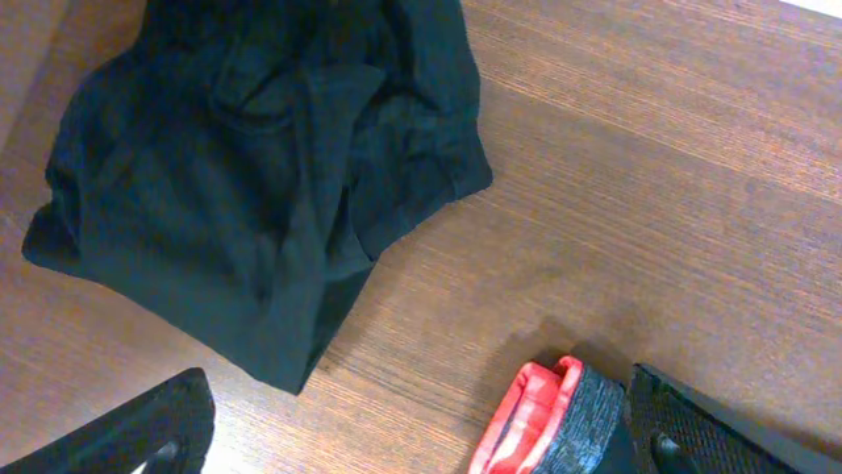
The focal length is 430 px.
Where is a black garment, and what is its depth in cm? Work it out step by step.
Position in the image: (238, 173)
Edge pixels: (110, 61), (420, 222)
Apparent size = √((420 - 110)² + (222 - 61)²) = 349 px
Real size ≈ 25.6 cm
Distance from the camera = focal length × real size / apparent size = 430 × 25.6 / 349 = 31.5 cm
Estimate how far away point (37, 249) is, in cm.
30.1
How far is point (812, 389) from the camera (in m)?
0.318
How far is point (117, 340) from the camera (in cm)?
36.6
